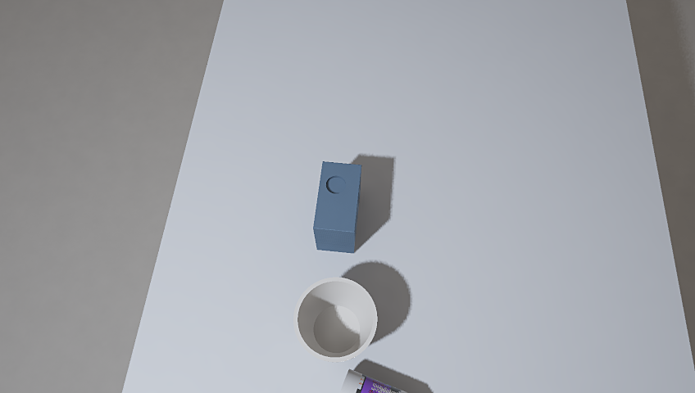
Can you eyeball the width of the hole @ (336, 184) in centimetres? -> Approx. 2.3 centimetres.
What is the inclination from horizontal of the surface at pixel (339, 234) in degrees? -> Approx. 89 degrees.
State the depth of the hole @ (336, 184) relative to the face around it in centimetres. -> Approx. 0.5 centimetres.
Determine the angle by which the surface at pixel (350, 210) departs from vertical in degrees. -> Approx. 90 degrees.
